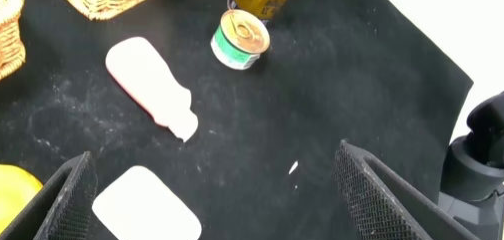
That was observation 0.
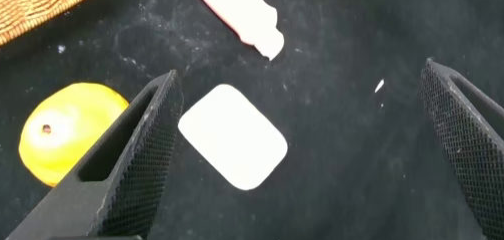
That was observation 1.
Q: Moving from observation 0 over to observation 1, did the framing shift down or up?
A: Down.
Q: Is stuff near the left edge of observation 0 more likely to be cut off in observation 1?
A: No.
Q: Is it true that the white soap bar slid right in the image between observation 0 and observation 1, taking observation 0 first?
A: Yes.
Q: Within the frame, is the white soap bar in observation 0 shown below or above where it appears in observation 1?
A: Below.
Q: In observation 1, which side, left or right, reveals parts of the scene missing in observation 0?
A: Left.
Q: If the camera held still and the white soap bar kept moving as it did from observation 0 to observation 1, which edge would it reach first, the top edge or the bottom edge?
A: The top edge.
